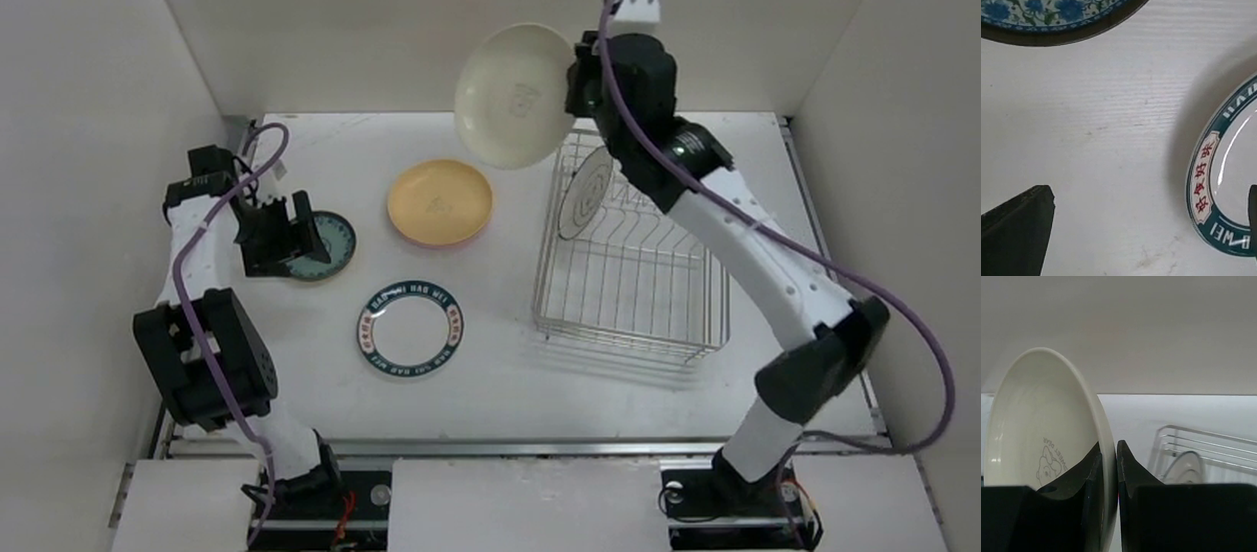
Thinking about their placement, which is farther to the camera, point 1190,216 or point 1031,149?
point 1190,216

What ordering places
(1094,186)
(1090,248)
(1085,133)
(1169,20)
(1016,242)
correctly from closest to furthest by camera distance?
(1016,242) → (1169,20) → (1085,133) → (1094,186) → (1090,248)

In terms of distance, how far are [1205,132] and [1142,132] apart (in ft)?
0.133

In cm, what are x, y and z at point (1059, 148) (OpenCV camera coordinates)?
(-3.6, 0.7, 25.7)

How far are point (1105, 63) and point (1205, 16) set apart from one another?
0.066 meters

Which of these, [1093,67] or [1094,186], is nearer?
[1093,67]

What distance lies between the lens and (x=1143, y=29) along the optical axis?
0.771ft

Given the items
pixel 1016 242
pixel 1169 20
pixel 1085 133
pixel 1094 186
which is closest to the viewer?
pixel 1016 242

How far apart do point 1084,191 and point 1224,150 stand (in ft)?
0.332

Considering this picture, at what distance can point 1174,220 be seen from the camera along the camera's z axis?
31.1 centimetres

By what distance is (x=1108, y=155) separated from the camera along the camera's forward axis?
26.8 cm

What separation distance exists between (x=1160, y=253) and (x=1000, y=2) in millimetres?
218

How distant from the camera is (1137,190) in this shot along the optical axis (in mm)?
288

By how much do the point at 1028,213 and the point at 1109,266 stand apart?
204 mm

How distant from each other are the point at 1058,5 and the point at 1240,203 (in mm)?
202

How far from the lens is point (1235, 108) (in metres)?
0.263

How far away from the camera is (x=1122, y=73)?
0.245 m

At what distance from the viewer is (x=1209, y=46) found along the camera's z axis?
0.821 feet

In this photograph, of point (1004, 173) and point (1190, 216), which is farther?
point (1190, 216)

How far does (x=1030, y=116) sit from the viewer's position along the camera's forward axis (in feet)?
0.797

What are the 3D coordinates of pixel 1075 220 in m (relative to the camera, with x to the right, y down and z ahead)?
(-0.029, 0.057, 0.286)

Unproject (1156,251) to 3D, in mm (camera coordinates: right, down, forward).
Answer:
(30, 90, 321)

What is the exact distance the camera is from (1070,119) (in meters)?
0.250
